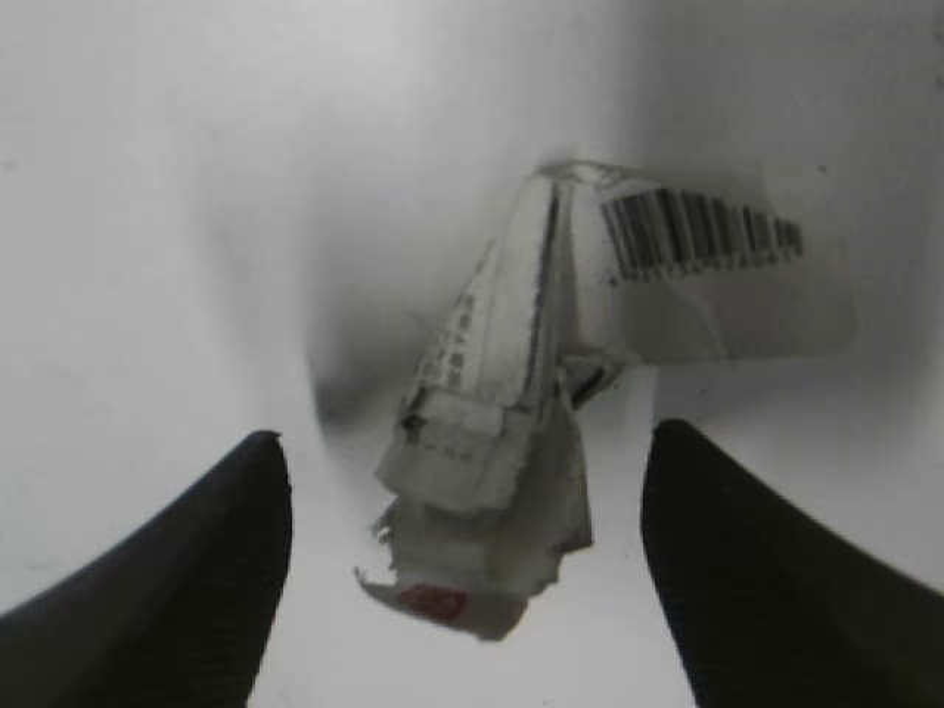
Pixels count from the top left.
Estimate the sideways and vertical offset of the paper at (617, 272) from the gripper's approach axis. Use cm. right by 2.6 cm, then up by 3.1 cm
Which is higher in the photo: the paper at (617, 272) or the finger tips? the paper at (617, 272)
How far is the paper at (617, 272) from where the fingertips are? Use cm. 4.3 cm
